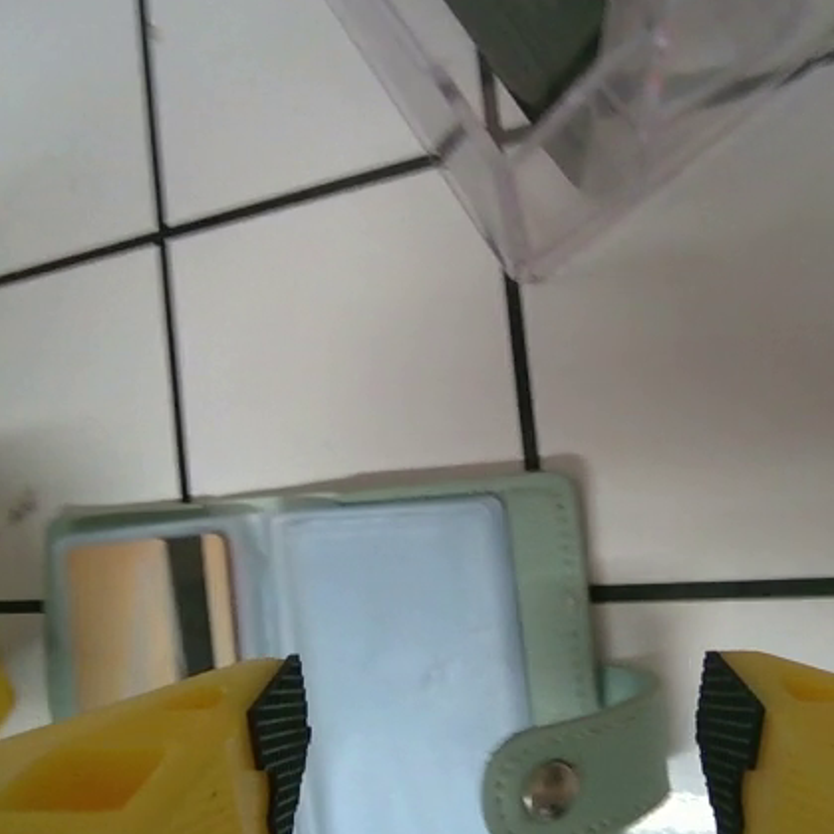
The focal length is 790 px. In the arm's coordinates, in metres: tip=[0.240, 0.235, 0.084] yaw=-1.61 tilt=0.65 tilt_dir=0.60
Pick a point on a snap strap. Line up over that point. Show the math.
Snap strap: pixel (572, 787)
Where the gripper would land: (650, 588)
Error right in the picture ≈ -0.006 m
Error up in the picture ≈ -0.028 m
Picture right, in the arm's axes = (cos(yaw), sin(yaw)) = (cos(-1.61), sin(-1.61)) = (-0.039, -0.999)
Picture up, in the arm's axes = (-sin(yaw), cos(yaw)) = (0.999, -0.039)
Move = error right × picture right + error up × picture up = -0.006 × (-0.039, -0.999) + (-0.028) × (0.999, -0.039) = (-0.028, 0.007) m
Goal = tip + move = (0.240, 0.235) + (-0.028, 0.007) = (0.212, 0.242) m
Length of the move = √((-0.028)² + 0.007²) = 0.029 m
Lined up before the move (within 0.02 m)? 0.029 ≥ 0.02, so no
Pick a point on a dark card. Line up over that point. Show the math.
Dark card: pixel (507, 2)
Where the gripper would land: (650, 588)
Error right in the picture ≈ -0.024 m
Error up in the picture ≈ 0.124 m
Picture right, in the arm's axes = (cos(yaw), sin(yaw)) = (cos(-1.61), sin(-1.61)) = (-0.039, -0.999)
Picture up, in the arm's axes = (-sin(yaw), cos(yaw)) = (0.999, -0.039)
Move = error right × picture right + error up × picture up = -0.024 × (-0.039, -0.999) + 0.124 × (0.999, -0.039) = (0.125, 0.019) m
Goal = tip + move = (0.240, 0.235) + (0.125, 0.019) = (0.365, 0.254) m
Length of the move = √(0.125² + 0.019²) = 0.126 m
Lined up before the move (within 0.02 m)? 0.126 ≥ 0.02, so no
